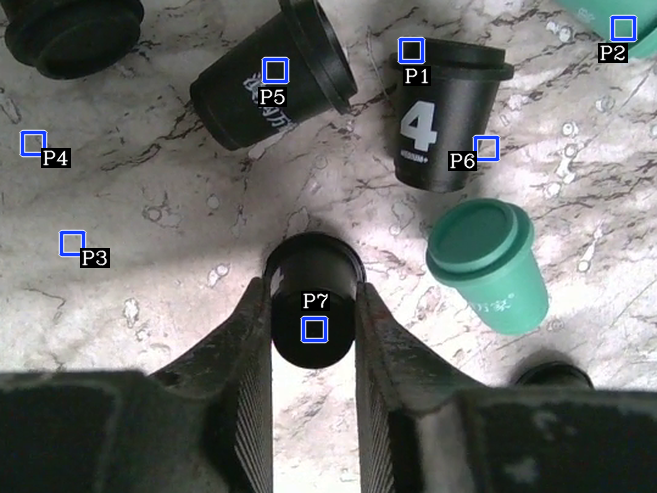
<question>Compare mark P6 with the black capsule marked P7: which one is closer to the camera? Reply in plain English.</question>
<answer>The black capsule marked P7 is nearer.</answer>
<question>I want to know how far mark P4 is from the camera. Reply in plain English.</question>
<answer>The depth is 15.3 cm.</answer>
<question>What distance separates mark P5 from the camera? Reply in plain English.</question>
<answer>Roughly 12.6 cm.</answer>
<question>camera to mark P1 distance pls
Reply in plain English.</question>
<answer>Roughly 13.2 cm.</answer>
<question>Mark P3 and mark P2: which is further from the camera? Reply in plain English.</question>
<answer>Mark P3, by depth.</answer>
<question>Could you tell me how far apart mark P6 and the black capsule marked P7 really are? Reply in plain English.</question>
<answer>I get 9.1 cm.</answer>
